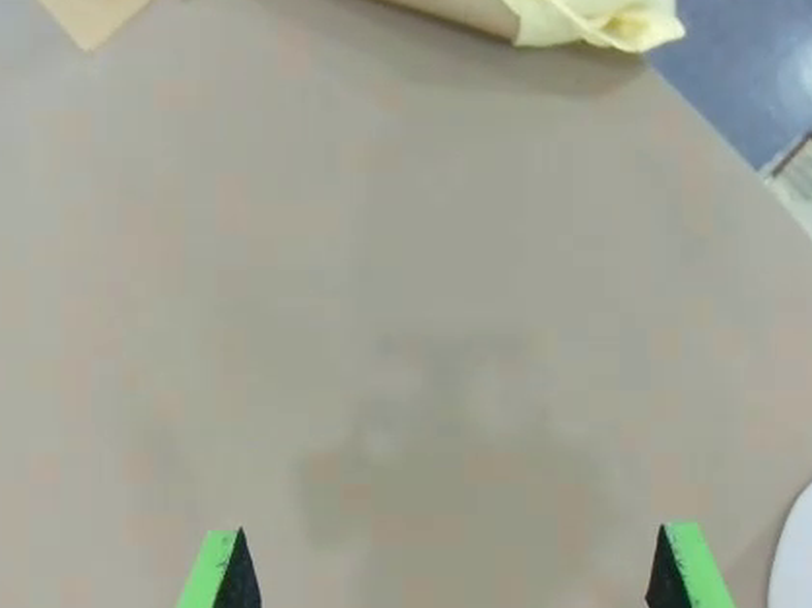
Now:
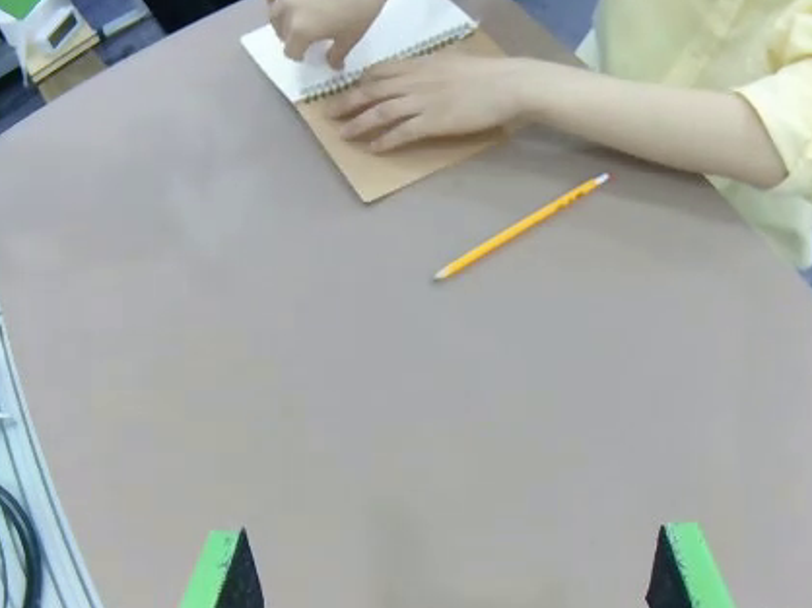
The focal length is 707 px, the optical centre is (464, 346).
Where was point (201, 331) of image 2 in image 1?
out of view
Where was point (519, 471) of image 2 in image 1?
[284, 350]
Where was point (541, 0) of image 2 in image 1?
out of view
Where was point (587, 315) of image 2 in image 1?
[351, 137]
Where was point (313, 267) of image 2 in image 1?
[33, 144]
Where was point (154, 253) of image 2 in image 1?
out of view
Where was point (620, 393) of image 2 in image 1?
[399, 232]
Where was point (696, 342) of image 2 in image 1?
[495, 152]
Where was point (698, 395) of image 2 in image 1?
[501, 220]
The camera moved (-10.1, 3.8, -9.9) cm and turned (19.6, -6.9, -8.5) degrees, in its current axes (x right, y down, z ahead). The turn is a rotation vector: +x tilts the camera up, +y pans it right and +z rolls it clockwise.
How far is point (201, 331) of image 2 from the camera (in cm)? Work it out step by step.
In image 1: out of view, so can't triangulate
Depth ~ 52.5 cm
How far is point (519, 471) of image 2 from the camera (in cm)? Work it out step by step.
In image 1: (284, 350)
Lens distortion: small
With the camera's turn undone = (284, 350) rotated by (-19.6, 6.9, 8.5) degrees = (348, 576)
Parallax in x = 348 - 519 = -171 px
Pixels from centre = 348 - 464 = -116 px
Depth = (focal length * move right - pixels from centre * move ahead) / parallax = (707 * (-10.1) - (-116) * (-9.9)) / (-171) = (-7140.7 - 1148.4) / (-171) = -8289.1 / (-171) = 48.5 cm
